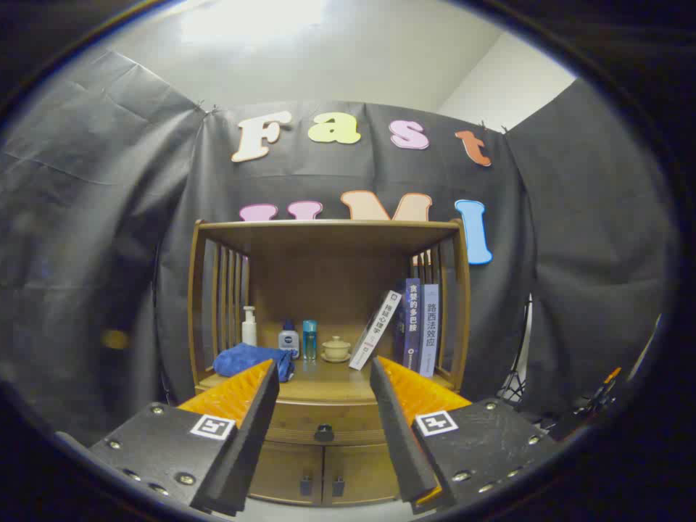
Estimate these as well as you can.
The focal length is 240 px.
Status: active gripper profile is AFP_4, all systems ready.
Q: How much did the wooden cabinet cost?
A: Can't tell from the photo.
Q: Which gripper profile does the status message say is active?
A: The active gripper profile is AFP_4.
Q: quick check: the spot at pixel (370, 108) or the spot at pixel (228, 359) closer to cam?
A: The spot at pixel (228, 359).
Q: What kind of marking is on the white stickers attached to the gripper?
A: They carry black-and-white square marker patterns.
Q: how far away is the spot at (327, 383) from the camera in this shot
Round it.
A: 45 centimetres.
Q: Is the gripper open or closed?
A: The gripper is open, with a wide gap between its two fingers.
